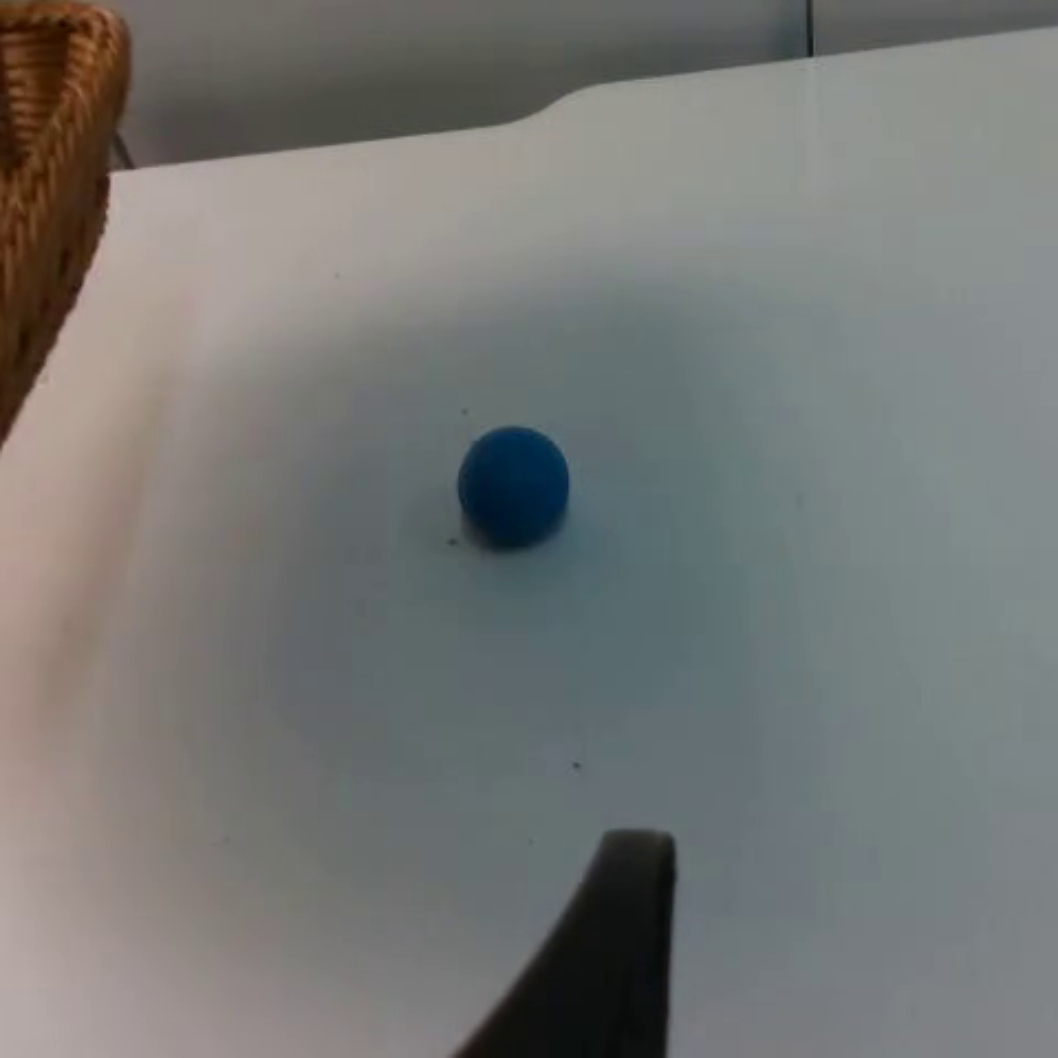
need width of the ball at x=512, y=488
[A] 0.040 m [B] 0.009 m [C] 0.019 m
A
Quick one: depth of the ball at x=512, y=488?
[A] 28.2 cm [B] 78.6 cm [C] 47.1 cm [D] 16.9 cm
C
